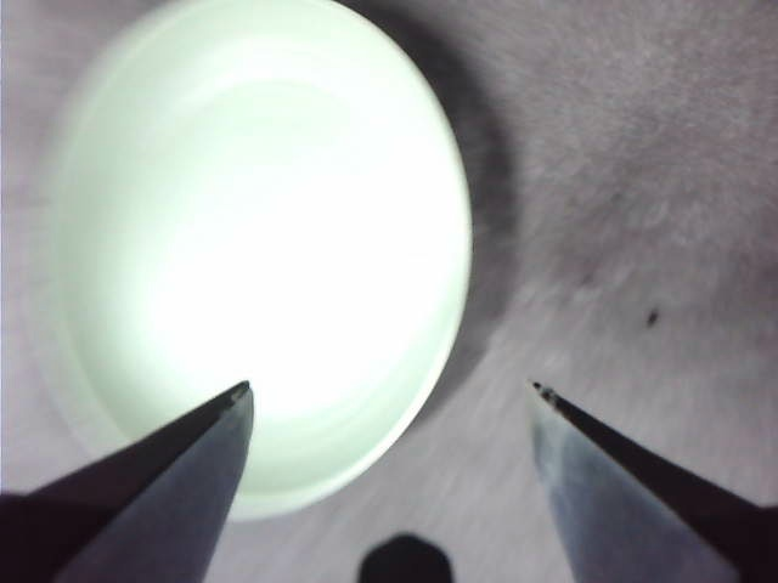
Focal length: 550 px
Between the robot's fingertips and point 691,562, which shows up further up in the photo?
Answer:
The robot's fingertips
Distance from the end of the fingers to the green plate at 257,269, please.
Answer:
Approximately 123 mm
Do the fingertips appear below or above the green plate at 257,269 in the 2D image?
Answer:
Below
